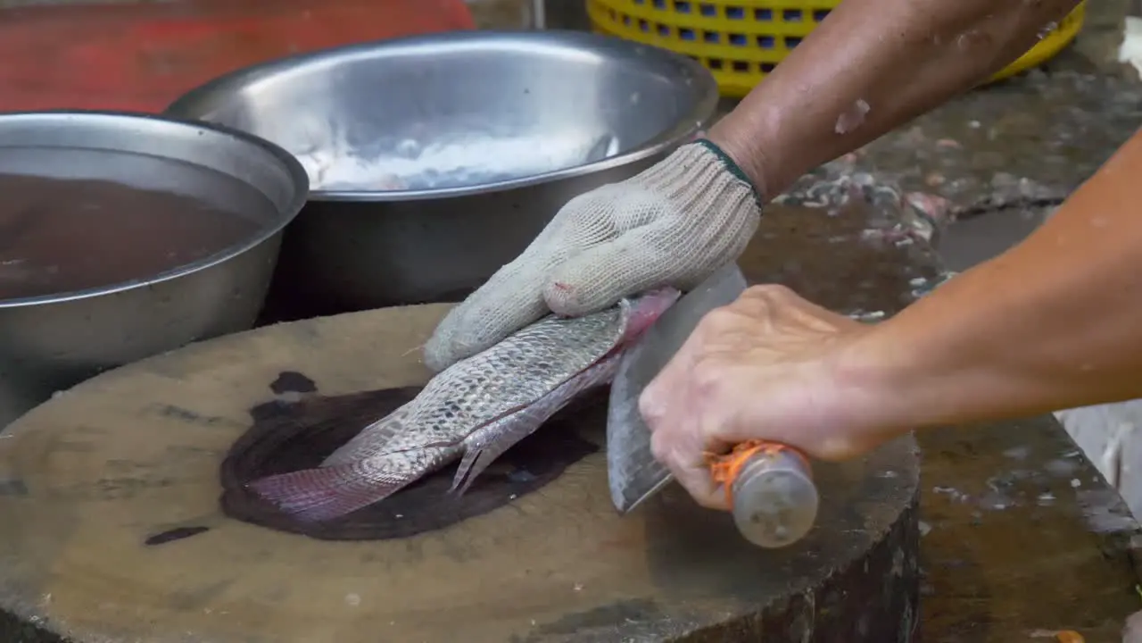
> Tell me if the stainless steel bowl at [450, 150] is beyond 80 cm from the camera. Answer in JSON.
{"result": true}
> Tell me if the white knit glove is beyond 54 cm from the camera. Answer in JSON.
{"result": true}
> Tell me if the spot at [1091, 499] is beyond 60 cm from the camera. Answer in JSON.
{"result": true}
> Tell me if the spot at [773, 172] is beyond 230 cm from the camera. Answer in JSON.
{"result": false}
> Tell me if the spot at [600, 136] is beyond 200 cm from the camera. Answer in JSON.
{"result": false}
